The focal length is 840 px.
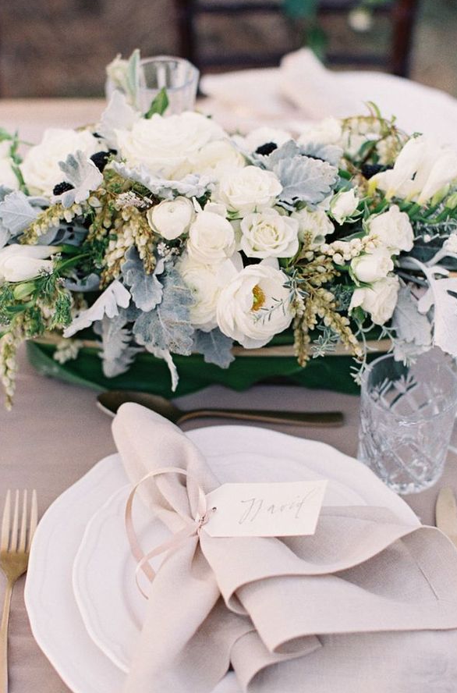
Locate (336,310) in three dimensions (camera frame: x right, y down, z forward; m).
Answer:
(0.12, -0.04, 0.91)

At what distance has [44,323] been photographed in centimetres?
89

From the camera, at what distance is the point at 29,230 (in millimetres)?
881

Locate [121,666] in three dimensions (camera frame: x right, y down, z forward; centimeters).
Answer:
(-9, 26, 69)

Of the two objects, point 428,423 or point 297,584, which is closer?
point 297,584

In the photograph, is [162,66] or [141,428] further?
[162,66]

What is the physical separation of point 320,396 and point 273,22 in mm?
3043

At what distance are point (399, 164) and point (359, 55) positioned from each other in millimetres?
1181

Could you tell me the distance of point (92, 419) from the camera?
3.32ft

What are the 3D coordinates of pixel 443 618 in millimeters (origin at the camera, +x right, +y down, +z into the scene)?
(178, 226, 695)

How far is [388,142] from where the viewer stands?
1.03 m

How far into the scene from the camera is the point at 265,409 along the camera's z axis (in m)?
1.03

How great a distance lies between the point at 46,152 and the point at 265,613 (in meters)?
0.58

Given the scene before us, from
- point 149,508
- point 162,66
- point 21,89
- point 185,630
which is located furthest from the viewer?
point 21,89

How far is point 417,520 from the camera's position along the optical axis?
0.82 meters

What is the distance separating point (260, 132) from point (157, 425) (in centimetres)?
40

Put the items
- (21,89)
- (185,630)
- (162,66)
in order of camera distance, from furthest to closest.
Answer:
1. (21,89)
2. (162,66)
3. (185,630)

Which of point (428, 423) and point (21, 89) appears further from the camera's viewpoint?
point (21, 89)

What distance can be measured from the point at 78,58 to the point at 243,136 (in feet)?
9.15

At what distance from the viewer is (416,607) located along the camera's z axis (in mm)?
701

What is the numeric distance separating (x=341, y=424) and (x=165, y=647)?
0.41 metres

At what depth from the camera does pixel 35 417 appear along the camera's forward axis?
1017 mm

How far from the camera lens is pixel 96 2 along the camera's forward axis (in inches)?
149
